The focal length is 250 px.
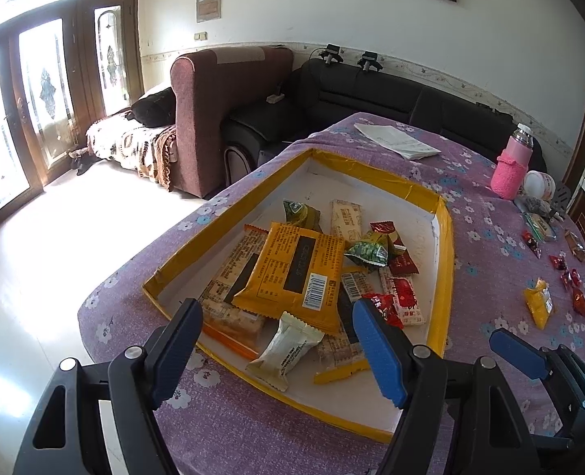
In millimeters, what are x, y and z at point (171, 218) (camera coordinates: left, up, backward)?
(741, 114, -1420)

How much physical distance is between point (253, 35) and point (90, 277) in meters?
2.173

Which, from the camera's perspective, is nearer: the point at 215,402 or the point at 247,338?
the point at 215,402

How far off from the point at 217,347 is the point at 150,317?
2.66 inches

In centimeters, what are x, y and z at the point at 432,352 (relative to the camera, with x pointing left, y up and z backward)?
(-5.0, -4.1, -7.2)

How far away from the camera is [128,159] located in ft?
5.286

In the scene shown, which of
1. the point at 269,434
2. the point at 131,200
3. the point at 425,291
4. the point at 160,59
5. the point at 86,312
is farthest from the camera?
the point at 160,59

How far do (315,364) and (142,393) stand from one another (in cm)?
15.3

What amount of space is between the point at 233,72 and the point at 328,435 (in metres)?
1.525

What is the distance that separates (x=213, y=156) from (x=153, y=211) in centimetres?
54.4

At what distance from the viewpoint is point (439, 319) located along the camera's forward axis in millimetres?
189

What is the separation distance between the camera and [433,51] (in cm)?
113.7

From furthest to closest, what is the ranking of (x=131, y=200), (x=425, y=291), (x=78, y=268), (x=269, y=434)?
(x=131, y=200) → (x=78, y=268) → (x=425, y=291) → (x=269, y=434)

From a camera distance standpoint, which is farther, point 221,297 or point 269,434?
point 221,297

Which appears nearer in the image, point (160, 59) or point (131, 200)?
point (131, 200)

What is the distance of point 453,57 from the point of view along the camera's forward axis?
3.569ft

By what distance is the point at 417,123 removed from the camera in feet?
4.205

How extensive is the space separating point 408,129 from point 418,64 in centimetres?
115.6

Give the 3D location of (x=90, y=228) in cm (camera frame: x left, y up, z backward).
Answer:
(136.2, 5.9, -129.7)

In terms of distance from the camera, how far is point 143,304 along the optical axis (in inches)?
7.67

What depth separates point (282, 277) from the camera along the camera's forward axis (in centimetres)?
19.6

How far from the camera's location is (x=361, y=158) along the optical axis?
436mm

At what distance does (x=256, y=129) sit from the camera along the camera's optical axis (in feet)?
4.136
